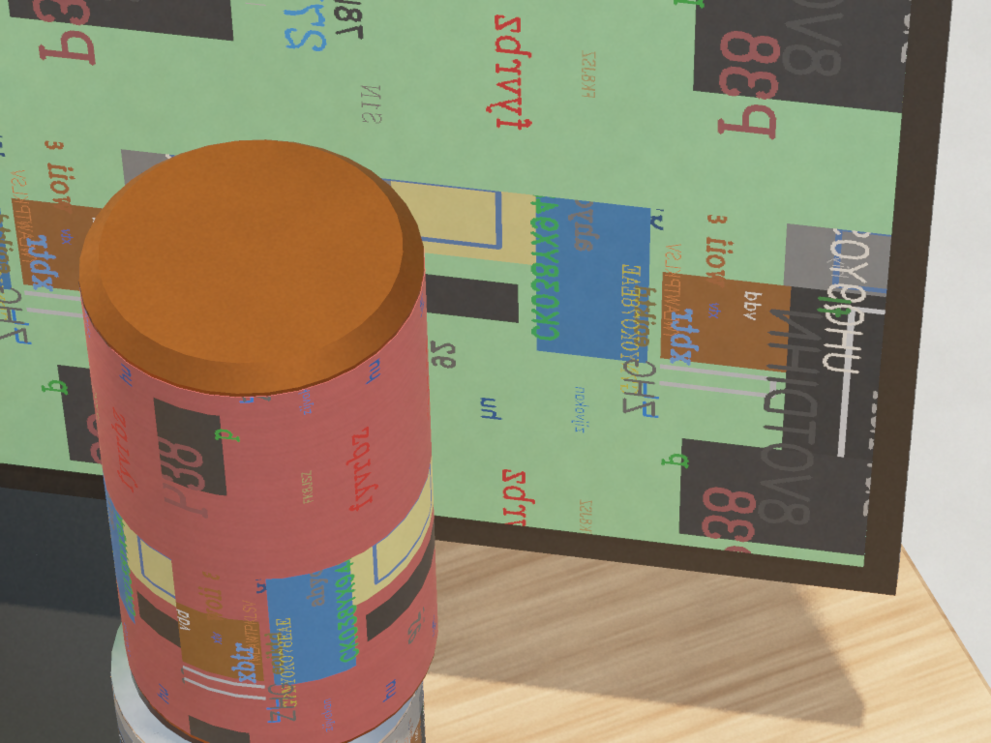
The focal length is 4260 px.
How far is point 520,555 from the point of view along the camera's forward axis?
121.3 centimetres

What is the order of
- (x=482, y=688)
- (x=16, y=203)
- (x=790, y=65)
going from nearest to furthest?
(x=790, y=65) → (x=16, y=203) → (x=482, y=688)

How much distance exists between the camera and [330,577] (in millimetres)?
836

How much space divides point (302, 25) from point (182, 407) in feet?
0.687

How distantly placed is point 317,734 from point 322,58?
191 mm

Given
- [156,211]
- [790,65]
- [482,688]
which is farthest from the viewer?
[482,688]

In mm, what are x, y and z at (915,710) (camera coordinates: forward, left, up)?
(1175, -116, -94)

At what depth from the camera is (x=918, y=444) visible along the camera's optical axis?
2377 mm

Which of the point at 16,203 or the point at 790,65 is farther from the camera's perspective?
the point at 16,203

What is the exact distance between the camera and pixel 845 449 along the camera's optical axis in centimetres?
106.8

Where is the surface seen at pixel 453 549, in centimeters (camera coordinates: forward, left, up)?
(121.5, 1.2, -5.1)

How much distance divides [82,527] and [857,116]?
32.2cm

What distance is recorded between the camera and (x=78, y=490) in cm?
113.2

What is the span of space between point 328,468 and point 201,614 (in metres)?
0.051

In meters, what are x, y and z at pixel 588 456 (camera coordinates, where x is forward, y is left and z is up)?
(1.086, -0.024, -0.022)

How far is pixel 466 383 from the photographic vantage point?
1.073 metres

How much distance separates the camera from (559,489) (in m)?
1.098

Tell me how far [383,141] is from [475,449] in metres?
0.111

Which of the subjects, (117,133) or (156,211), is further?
(117,133)

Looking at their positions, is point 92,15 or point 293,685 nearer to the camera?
point 293,685

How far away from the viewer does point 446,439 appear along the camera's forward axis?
1.090 meters

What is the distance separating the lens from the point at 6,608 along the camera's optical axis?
1.190m

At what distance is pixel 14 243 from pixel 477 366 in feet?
0.393
